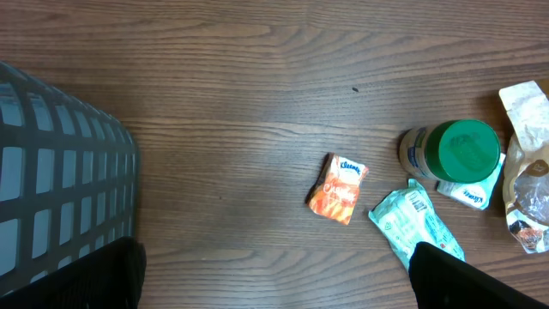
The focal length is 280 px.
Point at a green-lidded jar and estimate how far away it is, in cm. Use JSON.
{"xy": [450, 150], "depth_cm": 27.8}
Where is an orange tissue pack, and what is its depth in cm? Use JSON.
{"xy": [334, 196], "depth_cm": 32.8}
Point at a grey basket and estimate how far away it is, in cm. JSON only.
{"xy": [69, 153], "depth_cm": 19.4}
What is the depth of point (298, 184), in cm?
35.6
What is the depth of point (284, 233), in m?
0.356
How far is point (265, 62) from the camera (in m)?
0.353
